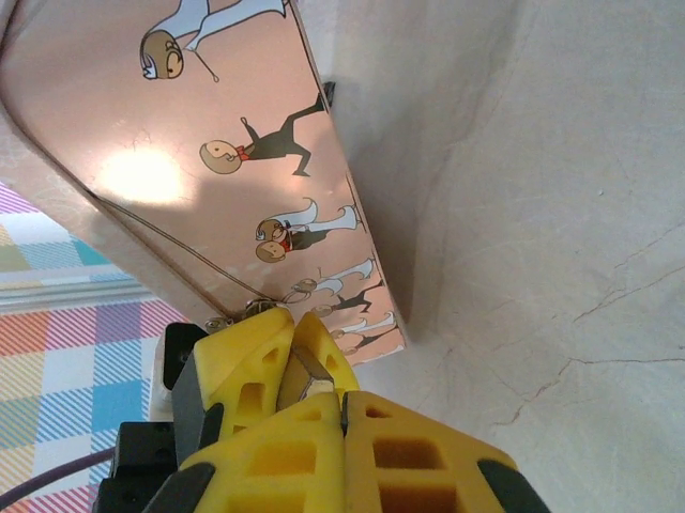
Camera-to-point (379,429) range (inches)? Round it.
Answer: 3 in
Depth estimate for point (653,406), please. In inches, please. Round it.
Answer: 5 in
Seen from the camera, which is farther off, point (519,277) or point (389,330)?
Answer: point (389,330)
